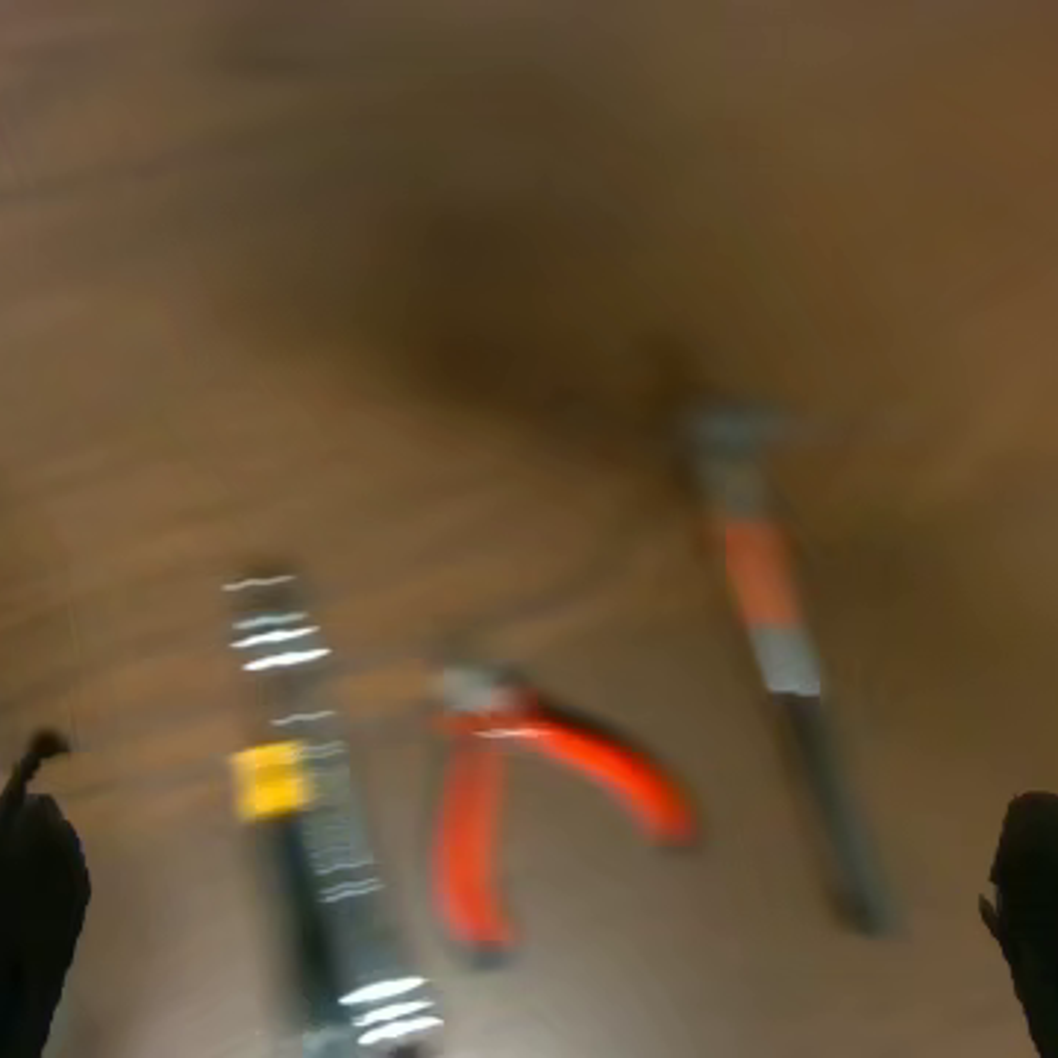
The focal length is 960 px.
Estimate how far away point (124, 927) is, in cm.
30.7
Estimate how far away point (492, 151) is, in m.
0.368
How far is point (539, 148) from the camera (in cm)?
36.9
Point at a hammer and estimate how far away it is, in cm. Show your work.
Location: (730, 427)
Edges: (725, 404), (854, 926)
Size in the image = sqrt((854 - 725)^2 + (926 - 404)^2) = 538 px
Actual size: about 18.5 cm
Depth = focal length * actual size / size in the image = 960 * 18.5 / 538 = 33.0 cm
